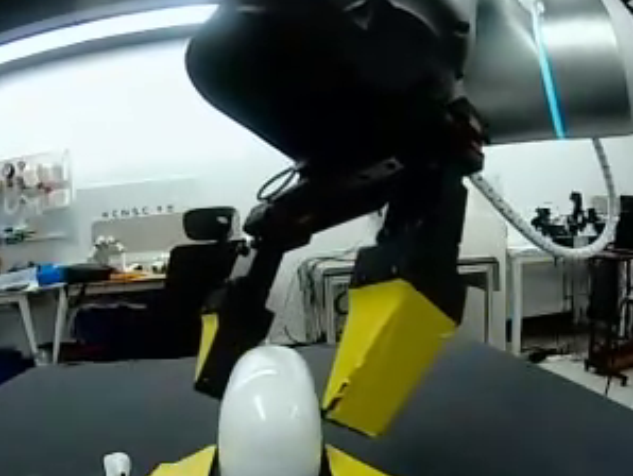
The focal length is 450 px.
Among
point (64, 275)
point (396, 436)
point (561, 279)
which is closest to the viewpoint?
point (396, 436)

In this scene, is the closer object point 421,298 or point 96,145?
point 421,298

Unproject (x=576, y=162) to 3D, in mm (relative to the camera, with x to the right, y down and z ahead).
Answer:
(2234, -690, 3355)

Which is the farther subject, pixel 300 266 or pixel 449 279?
pixel 300 266

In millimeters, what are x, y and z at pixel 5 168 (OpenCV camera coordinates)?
(-2337, -589, 2793)

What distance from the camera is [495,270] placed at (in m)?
2.396

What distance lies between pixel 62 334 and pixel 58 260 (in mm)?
708

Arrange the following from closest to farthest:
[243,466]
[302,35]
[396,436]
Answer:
1. [243,466]
2. [302,35]
3. [396,436]

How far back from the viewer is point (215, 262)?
6.554 ft

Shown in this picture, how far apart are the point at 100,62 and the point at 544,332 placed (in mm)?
4075

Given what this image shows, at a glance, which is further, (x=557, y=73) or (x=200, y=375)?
(x=557, y=73)

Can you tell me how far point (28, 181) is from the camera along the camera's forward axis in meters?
2.811

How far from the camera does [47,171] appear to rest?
283.4 centimetres

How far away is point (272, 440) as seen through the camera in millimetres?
103

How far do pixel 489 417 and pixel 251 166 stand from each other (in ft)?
9.294

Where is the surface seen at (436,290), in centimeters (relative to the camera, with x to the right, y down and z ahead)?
(3.1, 1.3, 11.2)

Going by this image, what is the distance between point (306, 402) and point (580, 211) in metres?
3.324

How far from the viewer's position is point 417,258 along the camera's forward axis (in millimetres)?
113

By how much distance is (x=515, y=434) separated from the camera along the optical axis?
317 millimetres

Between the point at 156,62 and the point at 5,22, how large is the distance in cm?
124.7

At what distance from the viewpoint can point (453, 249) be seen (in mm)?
122

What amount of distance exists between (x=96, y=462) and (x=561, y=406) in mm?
415

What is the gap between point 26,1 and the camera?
2.432 meters
